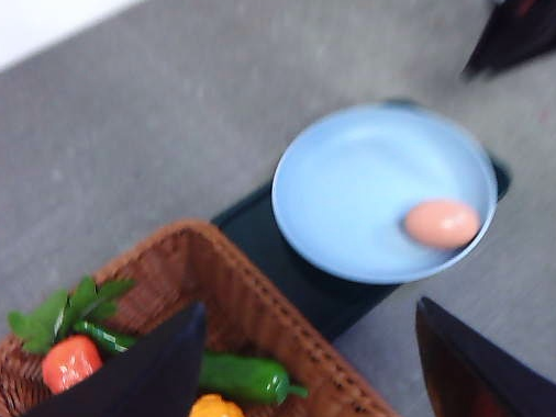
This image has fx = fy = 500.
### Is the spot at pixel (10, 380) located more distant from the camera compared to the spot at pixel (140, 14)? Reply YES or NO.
NO

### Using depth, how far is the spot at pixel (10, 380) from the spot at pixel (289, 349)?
7.9 in

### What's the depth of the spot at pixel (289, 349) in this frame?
14.6 in

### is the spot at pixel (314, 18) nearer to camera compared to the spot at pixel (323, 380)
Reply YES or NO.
NO

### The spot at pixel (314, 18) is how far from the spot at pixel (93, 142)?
13.0 in

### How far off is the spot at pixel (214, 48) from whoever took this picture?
26.2 in

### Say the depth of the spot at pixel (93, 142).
23.5 in

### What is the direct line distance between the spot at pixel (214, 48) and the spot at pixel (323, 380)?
18.6 in

